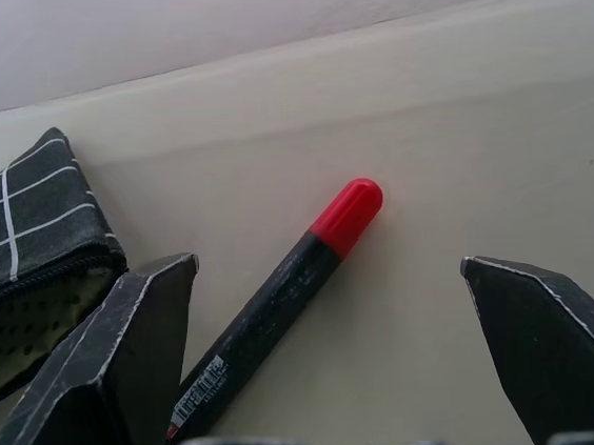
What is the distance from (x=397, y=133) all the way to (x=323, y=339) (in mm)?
86

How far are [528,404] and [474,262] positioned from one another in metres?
0.032

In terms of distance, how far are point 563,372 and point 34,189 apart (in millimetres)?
204

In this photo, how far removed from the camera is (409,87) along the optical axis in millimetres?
176

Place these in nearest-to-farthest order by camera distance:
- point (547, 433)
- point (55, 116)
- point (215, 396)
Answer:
point (547, 433)
point (215, 396)
point (55, 116)

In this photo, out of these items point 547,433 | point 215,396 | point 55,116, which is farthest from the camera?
point 55,116

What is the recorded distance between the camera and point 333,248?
0.503ft

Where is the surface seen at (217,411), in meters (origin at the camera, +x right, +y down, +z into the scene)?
(-0.028, 0.067, 0.146)

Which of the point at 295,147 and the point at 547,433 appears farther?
the point at 295,147

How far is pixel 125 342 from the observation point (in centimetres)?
6.2

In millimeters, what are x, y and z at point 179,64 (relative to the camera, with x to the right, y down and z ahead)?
(-60, -80, 210)

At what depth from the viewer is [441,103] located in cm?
17.0

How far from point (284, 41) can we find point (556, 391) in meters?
0.183

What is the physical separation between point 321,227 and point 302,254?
0.039 ft

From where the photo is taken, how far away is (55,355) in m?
0.061

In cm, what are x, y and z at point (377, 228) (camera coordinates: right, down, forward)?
(3.0, 0.2, 15.7)

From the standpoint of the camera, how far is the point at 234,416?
14.4cm

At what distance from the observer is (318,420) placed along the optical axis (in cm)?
13.7

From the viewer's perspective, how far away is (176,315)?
84 millimetres

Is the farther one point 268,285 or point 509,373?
point 268,285

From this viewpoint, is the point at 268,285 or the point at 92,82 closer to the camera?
the point at 268,285

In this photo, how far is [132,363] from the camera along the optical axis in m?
0.063

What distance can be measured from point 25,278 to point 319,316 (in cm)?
11.2
